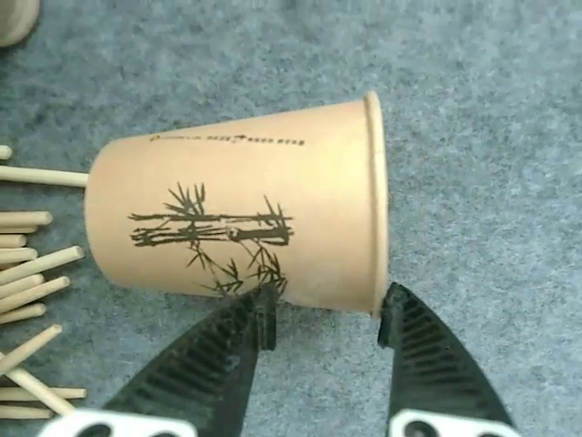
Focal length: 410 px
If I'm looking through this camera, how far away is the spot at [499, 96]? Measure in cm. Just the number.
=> 16.8
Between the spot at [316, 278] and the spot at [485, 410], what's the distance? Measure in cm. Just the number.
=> 6.0
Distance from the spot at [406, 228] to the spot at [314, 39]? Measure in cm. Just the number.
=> 8.7
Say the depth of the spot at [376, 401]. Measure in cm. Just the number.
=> 19.6
